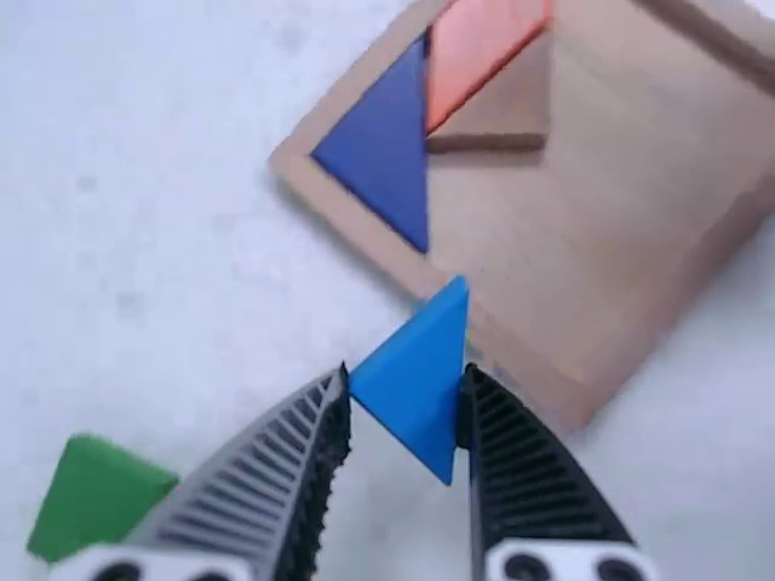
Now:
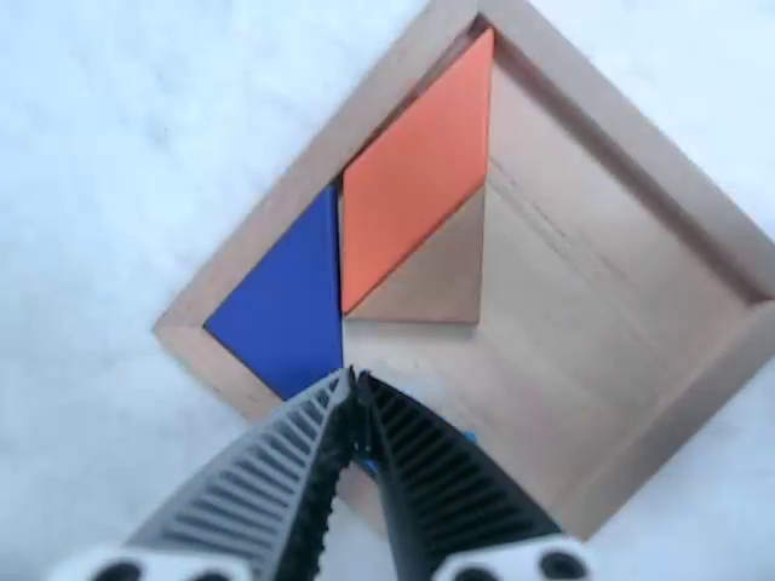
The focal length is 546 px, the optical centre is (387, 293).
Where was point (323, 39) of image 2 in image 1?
out of view
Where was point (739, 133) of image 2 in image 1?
out of view
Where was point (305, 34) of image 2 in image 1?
out of view
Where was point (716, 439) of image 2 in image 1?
out of view
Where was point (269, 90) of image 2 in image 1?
out of view
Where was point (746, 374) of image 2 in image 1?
out of view
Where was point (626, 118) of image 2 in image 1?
out of view
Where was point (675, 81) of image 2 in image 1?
out of view
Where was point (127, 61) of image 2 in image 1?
out of view
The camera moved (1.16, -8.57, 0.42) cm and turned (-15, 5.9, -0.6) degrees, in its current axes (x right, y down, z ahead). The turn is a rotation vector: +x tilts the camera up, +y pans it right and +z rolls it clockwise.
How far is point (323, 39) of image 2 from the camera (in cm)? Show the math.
Match in image 1: out of view, so can't triangulate
Depth ≈ 13.6 cm
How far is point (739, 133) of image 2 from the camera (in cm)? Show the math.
Match in image 1: out of view, so can't triangulate
Depth ≈ 13.6 cm
